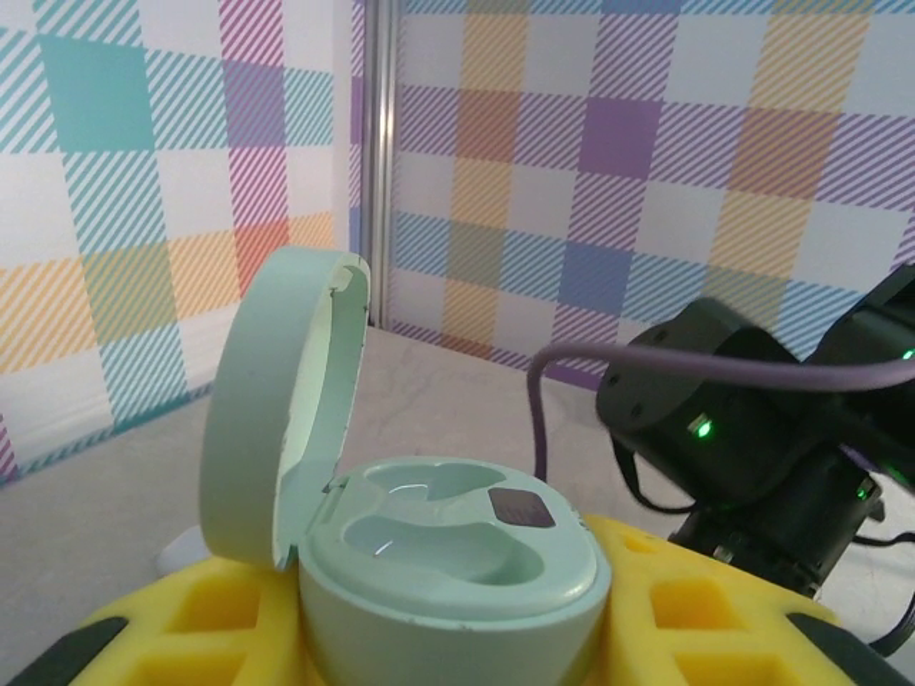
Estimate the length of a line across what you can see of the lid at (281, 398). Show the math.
True size ≈ 3.7 cm
Opposite edges: (247, 563), (313, 251)
Size in the image = √((313 − 247)² + (563 − 251)²) = 319 px
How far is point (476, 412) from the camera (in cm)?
62.5
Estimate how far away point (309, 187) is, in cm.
73.9
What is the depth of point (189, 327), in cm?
61.9
